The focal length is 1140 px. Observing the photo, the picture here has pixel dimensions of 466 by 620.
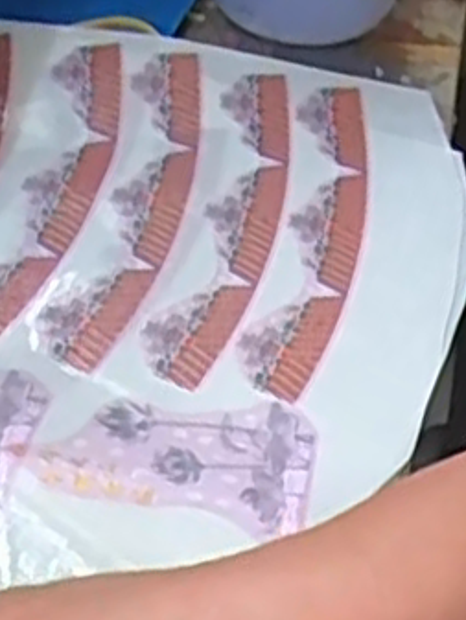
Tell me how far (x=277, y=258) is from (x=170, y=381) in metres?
0.086

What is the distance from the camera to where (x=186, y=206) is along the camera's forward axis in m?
0.534

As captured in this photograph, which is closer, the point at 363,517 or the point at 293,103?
the point at 363,517

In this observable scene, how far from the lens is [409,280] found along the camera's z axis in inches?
20.00

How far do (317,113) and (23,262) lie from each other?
17.5 cm

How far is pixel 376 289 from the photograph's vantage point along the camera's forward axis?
503 mm

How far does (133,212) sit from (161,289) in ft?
0.166

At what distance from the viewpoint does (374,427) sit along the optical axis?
0.448 m

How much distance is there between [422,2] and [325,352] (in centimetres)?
28.0

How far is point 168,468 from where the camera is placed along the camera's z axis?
41.8 centimetres

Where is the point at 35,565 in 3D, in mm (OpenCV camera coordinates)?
(-64, 84, 382)

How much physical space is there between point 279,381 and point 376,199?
0.125 metres

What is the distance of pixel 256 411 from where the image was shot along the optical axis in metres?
0.452

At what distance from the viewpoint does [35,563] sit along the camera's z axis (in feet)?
1.255

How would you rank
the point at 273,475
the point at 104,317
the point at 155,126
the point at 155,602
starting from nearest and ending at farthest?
the point at 155,602 → the point at 273,475 → the point at 104,317 → the point at 155,126

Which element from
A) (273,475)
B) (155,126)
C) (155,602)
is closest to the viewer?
(155,602)

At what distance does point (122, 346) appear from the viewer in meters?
0.471

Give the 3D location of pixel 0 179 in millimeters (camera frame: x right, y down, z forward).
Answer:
(-109, -62, 543)

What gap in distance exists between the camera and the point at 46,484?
40.2 centimetres

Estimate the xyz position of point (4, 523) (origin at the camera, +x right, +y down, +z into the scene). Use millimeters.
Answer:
(-77, 72, 393)

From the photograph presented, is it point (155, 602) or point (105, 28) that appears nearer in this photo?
point (155, 602)

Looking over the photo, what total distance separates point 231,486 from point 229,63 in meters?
0.262

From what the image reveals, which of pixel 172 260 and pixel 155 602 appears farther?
pixel 172 260
